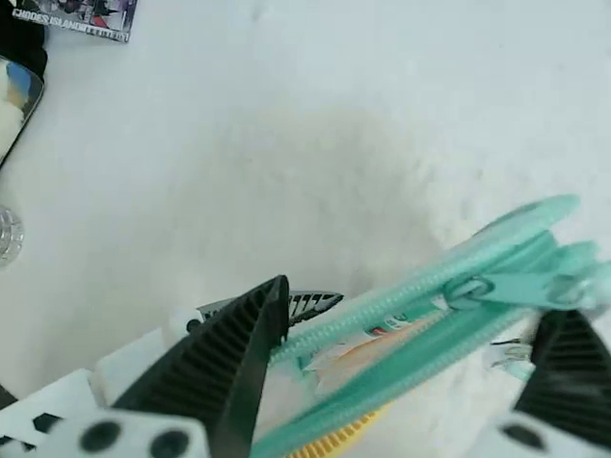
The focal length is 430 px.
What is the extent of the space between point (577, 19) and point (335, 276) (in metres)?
0.262

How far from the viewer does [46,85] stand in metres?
0.435

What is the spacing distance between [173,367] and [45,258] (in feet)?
1.200

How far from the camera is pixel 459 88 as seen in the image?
330mm

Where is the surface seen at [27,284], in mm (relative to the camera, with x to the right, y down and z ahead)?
(-249, 50, 395)

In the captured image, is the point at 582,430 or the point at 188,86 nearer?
the point at 582,430

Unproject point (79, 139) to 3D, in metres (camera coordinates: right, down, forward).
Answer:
(-0.211, -0.083, 0.412)

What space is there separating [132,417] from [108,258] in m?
0.333

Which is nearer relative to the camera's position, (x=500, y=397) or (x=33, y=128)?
(x=500, y=397)

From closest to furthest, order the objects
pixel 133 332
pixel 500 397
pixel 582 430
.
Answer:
pixel 582 430 → pixel 500 397 → pixel 133 332

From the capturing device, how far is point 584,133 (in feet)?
0.989

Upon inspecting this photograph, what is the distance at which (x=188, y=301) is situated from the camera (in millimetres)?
353

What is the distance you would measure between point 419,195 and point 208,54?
8.99 inches

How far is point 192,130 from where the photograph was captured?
15.08 inches

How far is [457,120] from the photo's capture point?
1.070 ft

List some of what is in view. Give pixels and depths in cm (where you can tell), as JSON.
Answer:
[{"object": "white table", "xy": [286, 142], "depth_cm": 35.9}, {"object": "translucent plastic pouch", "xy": [420, 368]}]

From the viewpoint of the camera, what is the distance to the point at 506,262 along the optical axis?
118 millimetres

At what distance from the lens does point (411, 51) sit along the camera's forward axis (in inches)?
13.60
